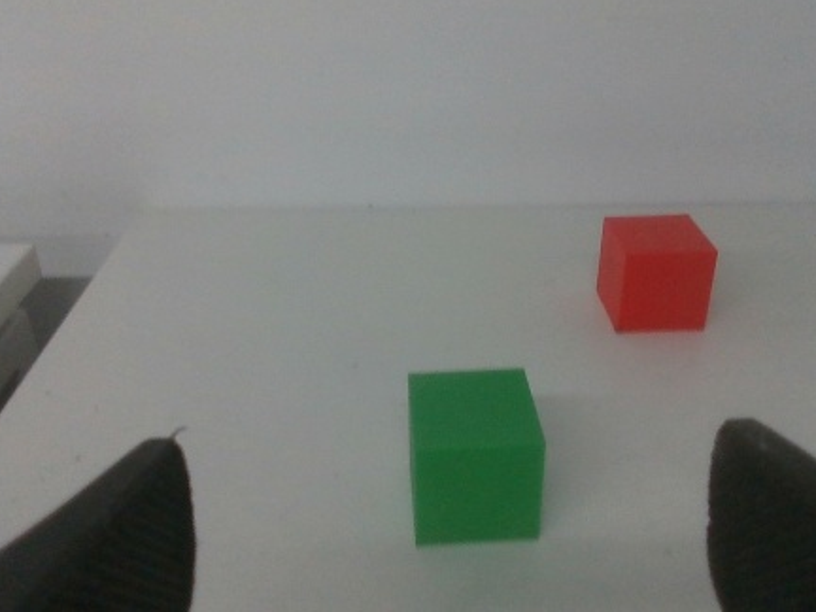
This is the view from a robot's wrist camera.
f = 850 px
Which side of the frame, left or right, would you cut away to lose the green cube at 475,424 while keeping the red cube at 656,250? Left.
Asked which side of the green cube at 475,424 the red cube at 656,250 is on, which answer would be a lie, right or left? Left.
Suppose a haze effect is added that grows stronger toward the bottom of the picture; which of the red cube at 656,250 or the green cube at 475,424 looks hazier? The green cube.
